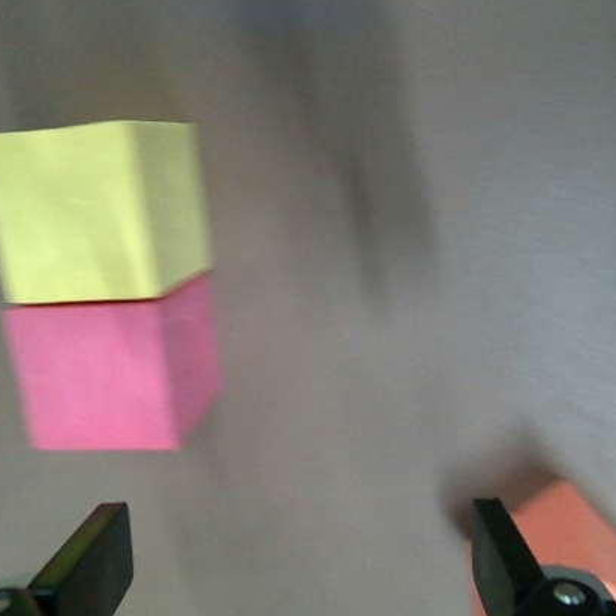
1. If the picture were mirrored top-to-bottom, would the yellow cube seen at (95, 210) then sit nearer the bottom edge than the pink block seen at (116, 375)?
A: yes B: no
A: yes
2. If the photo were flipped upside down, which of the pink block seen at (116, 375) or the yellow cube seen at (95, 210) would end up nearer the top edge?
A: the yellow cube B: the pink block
B: the pink block
